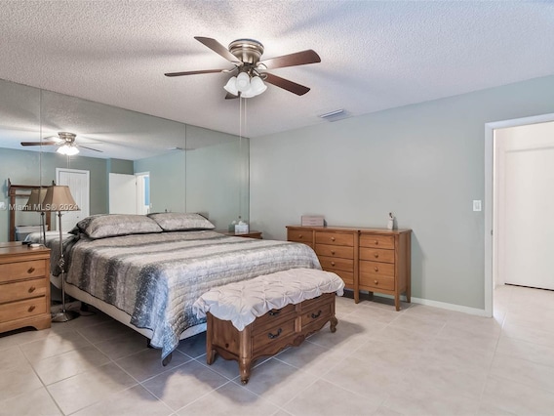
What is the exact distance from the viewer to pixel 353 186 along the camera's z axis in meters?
4.38

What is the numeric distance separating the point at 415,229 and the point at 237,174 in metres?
3.05

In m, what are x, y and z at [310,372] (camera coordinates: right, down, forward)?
(0.23, 1.15, 2.17)

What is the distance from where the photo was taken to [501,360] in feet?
7.82

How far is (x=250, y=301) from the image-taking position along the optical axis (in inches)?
79.5

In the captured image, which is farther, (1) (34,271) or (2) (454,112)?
(2) (454,112)

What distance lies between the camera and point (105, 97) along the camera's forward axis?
3468 mm

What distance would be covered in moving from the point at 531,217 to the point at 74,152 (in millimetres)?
6068

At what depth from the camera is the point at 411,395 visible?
6.35 feet

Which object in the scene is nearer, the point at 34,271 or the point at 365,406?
the point at 365,406

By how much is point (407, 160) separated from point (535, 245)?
2.36m

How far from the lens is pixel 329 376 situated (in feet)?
6.97

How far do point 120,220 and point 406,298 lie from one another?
3.56 metres

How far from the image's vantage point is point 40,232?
3.32 metres

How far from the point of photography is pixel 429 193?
376 cm

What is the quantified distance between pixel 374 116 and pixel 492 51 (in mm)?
1651

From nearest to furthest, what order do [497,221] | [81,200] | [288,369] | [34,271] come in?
1. [288,369]
2. [34,271]
3. [81,200]
4. [497,221]

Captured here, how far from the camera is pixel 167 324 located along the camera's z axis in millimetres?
2062

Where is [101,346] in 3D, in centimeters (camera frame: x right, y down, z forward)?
(-145, 114, 249)

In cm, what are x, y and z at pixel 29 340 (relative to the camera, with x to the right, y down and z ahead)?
(-212, 113, 256)

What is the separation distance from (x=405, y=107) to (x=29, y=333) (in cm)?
468

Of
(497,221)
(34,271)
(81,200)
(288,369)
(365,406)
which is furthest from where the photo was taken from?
(497,221)

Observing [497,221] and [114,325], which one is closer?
[114,325]
